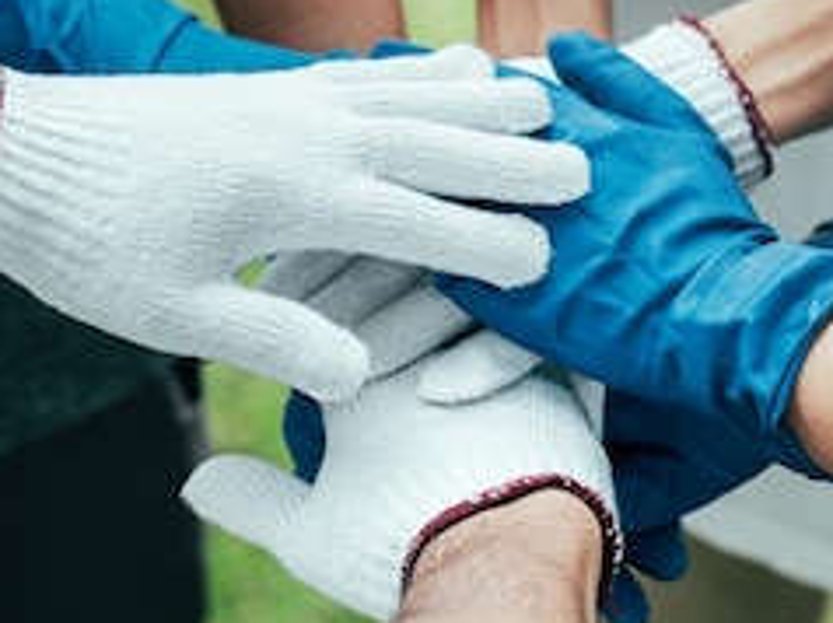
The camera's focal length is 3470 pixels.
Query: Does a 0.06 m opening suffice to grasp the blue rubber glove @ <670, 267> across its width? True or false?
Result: False
